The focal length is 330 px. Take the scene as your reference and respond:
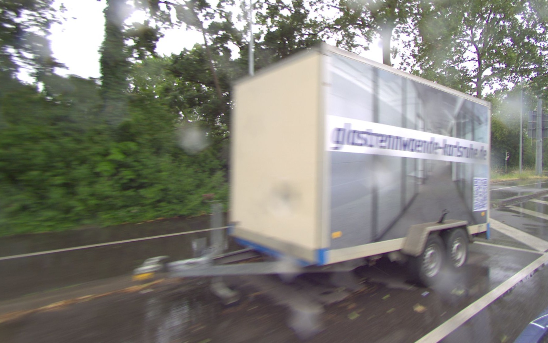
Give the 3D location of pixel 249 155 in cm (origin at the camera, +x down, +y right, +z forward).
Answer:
(-20, -33, 446)

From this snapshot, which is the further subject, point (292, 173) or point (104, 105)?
point (104, 105)

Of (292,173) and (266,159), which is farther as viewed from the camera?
(266,159)

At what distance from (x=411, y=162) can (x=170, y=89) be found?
1338 cm

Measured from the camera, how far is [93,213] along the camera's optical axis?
280 inches

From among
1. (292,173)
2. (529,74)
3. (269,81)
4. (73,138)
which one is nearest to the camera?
(292,173)

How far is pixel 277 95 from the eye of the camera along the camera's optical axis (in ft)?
13.0

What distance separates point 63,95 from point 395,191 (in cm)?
811

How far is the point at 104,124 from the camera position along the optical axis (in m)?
7.76

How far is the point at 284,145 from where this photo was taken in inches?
151

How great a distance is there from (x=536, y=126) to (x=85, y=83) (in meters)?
39.5

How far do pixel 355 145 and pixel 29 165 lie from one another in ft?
22.2

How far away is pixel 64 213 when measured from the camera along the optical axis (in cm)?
672

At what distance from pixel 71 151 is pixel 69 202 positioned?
3.68 feet

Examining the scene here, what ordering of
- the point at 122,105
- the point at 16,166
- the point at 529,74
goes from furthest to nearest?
1. the point at 529,74
2. the point at 122,105
3. the point at 16,166

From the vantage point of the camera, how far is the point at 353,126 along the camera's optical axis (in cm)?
352

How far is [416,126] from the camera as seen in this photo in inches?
166

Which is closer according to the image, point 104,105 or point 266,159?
point 266,159

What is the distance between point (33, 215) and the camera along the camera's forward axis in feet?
21.4

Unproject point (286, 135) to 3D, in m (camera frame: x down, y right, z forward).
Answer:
(-0.41, 0.15, 3.82)

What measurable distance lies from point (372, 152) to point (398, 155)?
0.51m

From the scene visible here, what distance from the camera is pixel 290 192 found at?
3.72 m

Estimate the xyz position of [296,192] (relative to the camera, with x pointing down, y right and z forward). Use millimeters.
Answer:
(225, 255, 3620)
